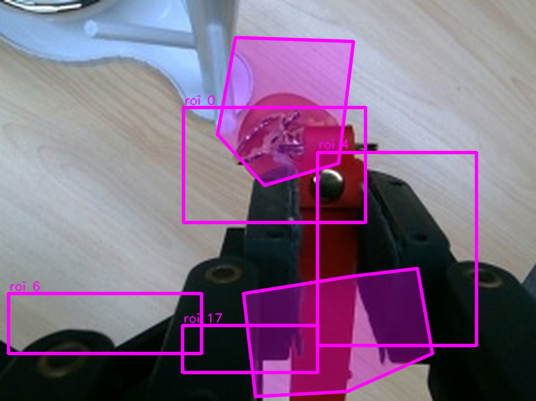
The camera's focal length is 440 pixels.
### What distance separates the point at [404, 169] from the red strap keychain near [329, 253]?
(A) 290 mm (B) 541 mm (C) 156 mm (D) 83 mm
(A) 290 mm

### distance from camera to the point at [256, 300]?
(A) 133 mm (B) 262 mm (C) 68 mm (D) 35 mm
(C) 68 mm

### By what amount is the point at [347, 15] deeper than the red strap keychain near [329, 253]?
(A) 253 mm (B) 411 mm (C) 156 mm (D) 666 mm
(A) 253 mm

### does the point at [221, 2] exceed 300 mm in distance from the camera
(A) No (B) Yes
(A) No

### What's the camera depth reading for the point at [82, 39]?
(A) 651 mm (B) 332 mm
(B) 332 mm

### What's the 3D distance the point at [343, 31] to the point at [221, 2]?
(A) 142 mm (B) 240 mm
(B) 240 mm

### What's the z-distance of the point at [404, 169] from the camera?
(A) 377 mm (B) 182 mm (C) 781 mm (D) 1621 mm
(A) 377 mm

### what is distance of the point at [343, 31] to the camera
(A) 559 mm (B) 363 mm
(B) 363 mm

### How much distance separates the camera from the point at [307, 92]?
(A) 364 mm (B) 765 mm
(A) 364 mm

